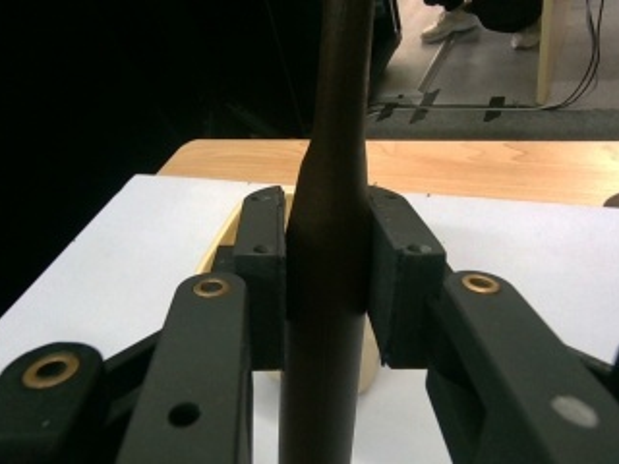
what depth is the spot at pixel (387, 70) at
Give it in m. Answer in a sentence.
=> The spot at pixel (387, 70) lies at roughly 1.93m from the camera.
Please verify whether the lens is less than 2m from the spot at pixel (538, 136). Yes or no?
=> yes
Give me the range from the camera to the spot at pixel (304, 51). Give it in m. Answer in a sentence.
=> In this image, the depth of the spot at pixel (304, 51) is roughly 1.35m.
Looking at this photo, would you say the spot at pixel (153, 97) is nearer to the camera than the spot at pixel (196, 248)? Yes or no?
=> no
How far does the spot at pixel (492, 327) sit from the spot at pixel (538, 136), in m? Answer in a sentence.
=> The vector from the spot at pixel (538, 136) to the spot at pixel (492, 327) has a length of 1.49m.
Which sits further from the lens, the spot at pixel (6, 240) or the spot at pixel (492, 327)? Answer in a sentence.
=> Ranking the spot at pixel (492, 327) and the spot at pixel (6, 240) by depth, the farther comes out as the spot at pixel (6, 240).
